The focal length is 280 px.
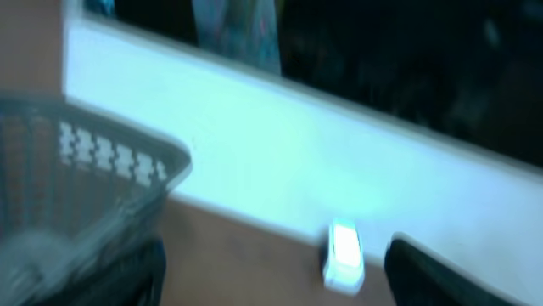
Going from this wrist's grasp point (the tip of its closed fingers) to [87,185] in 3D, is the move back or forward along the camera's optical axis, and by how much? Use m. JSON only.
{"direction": "forward", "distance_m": 0.344}

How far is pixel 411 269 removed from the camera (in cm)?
7.7

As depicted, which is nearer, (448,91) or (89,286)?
(89,286)

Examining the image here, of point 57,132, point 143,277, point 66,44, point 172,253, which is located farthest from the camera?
point 66,44

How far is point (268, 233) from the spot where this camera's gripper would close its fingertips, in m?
0.668

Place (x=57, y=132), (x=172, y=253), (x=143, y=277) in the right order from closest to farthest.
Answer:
(x=143, y=277) → (x=57, y=132) → (x=172, y=253)

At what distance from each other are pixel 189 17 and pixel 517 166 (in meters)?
0.901

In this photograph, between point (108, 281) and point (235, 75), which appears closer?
point (108, 281)

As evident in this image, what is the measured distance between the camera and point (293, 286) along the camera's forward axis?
0.605m

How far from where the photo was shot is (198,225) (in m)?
0.679

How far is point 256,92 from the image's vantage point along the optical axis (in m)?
0.654

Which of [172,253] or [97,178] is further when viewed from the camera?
[172,253]

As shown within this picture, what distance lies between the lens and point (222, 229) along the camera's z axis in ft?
2.291

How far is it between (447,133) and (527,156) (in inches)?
8.78

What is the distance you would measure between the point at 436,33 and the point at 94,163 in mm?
739

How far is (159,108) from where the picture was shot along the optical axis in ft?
2.227

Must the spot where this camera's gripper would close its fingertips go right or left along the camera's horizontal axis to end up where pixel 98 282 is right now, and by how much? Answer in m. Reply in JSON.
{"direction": "left", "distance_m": 0.039}

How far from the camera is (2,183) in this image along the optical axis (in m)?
0.410

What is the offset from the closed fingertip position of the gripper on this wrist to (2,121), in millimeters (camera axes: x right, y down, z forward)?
(-379, -79, 288)

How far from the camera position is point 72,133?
417 millimetres

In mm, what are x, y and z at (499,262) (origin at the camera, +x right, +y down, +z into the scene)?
(648, 312, 783)

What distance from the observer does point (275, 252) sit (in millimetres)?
680

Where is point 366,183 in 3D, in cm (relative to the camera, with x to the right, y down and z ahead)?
(24.4, 7.8, 71.9)

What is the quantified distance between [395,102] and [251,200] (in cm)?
44.8

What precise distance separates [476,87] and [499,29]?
128 mm

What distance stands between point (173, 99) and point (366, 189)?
541 millimetres

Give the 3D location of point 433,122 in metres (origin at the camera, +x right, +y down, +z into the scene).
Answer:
(0.402, -0.077, 0.690)
